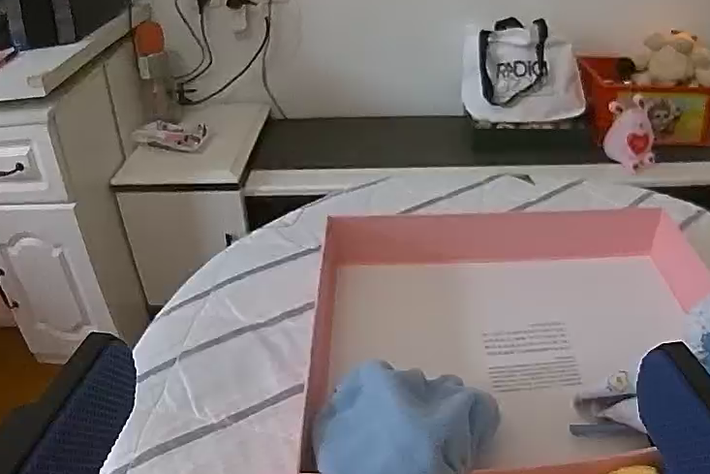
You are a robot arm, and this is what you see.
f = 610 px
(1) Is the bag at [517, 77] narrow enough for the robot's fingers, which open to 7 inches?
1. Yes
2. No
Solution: 2.
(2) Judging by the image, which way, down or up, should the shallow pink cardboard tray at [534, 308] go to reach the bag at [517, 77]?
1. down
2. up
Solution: 2.
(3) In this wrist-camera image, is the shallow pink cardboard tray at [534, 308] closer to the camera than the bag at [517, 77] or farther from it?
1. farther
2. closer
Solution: 2.
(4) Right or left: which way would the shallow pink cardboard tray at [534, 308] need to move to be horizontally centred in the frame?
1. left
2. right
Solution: 1.
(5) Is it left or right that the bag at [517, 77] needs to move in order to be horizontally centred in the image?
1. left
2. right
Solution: 1.
